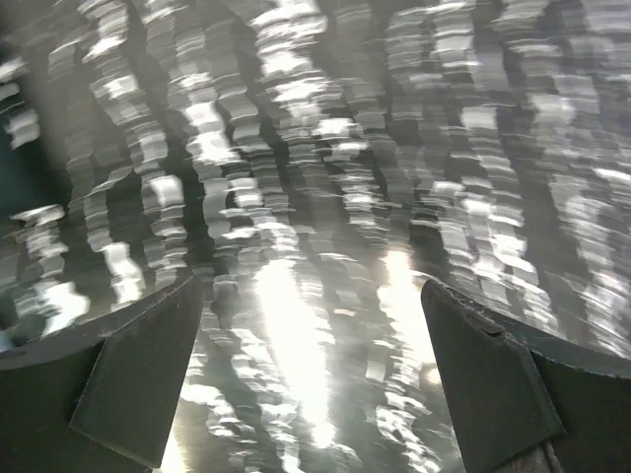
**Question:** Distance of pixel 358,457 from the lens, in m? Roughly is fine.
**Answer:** 0.40 m

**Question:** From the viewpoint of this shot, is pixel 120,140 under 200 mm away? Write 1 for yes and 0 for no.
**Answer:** 0

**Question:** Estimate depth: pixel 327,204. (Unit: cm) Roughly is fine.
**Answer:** 41 cm

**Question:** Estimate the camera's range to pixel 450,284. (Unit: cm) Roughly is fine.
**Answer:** 45 cm

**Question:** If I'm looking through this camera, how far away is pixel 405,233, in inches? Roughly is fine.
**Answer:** 17 in

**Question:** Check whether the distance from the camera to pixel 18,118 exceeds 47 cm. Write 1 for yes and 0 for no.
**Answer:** 0

